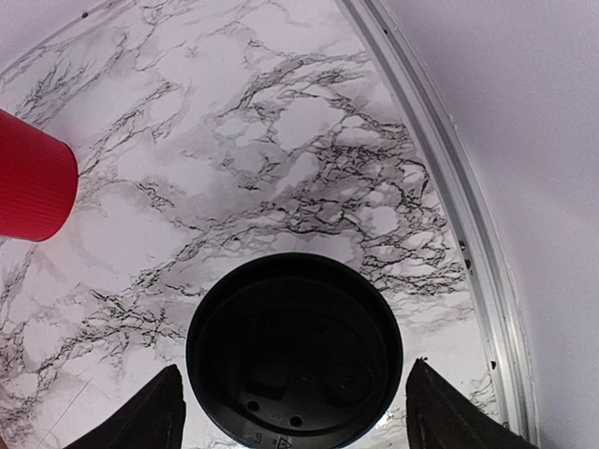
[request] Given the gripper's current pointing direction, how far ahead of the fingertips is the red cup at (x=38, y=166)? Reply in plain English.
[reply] Still 0.146 m.
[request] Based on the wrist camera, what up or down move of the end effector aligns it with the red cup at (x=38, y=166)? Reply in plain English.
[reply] 0.038 m up in the wrist view.
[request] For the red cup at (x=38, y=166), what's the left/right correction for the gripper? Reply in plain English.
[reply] Maybe 0.208 m left.
